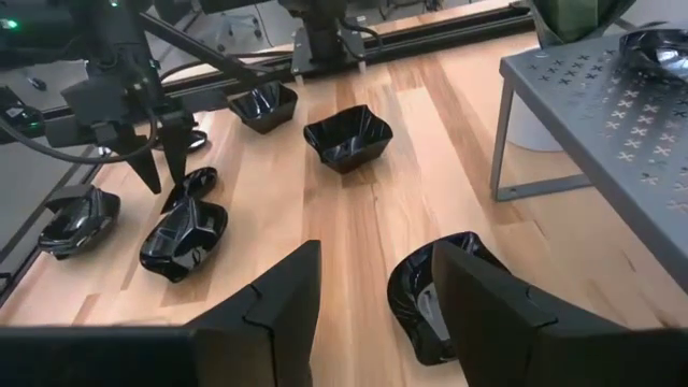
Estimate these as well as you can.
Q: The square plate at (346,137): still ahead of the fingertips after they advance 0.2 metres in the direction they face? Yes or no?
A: yes
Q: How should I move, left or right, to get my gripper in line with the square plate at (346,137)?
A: left
